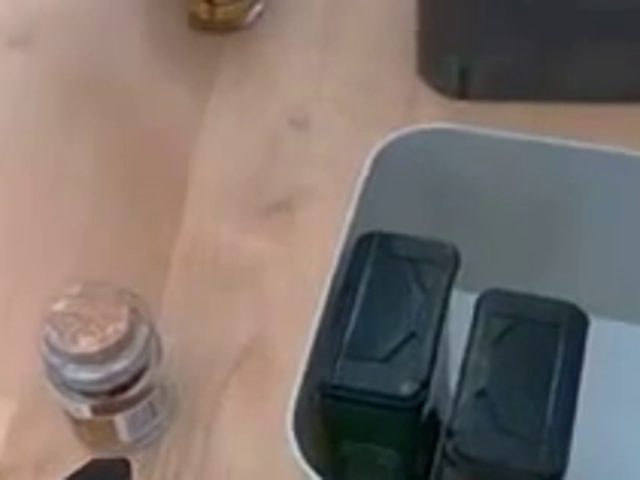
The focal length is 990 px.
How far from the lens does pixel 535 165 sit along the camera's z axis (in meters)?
0.34

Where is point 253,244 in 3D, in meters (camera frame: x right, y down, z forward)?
(-0.029, 0.002, 0.407)

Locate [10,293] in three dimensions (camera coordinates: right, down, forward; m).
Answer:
(-0.127, 0.021, 0.391)

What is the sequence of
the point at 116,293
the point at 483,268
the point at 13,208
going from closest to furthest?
1. the point at 116,293
2. the point at 483,268
3. the point at 13,208

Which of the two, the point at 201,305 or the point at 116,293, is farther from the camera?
the point at 201,305

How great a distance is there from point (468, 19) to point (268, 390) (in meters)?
0.17

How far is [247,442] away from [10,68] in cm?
23.9

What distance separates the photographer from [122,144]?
1.457ft

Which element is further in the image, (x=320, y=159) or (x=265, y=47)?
(x=265, y=47)

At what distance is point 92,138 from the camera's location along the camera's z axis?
0.45 meters

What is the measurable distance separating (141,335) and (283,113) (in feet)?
0.55

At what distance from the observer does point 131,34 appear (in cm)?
49.1

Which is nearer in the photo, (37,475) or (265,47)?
(37,475)

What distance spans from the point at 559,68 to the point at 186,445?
22.6 centimetres

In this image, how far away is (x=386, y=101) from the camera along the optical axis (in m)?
0.46

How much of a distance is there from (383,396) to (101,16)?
310 mm

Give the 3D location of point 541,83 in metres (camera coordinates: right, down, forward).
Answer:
(0.093, -0.066, 0.445)

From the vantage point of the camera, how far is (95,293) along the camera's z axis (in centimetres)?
31.9

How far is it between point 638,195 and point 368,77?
16.7 centimetres

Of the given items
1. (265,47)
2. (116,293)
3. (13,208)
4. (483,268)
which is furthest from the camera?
(265,47)

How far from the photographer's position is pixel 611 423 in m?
0.35

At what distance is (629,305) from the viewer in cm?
37.2

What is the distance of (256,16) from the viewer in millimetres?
495
